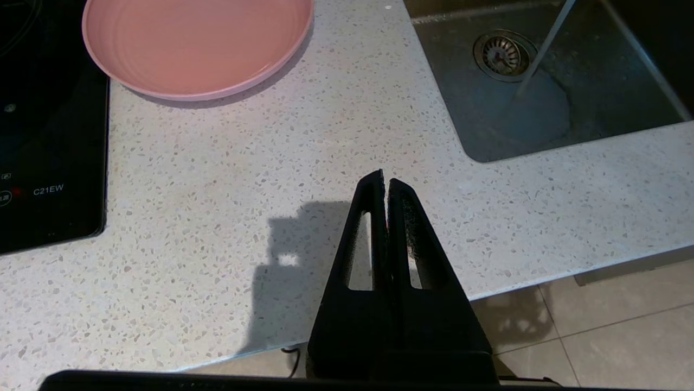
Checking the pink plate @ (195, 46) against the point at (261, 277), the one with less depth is the point at (261, 277).
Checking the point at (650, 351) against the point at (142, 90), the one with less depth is the point at (142, 90).
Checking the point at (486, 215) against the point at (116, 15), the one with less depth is the point at (486, 215).
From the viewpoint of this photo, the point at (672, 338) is 100.8 centimeters away.
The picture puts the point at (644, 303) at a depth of 103.7 centimeters.
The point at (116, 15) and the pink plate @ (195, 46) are 8.0 centimeters apart.
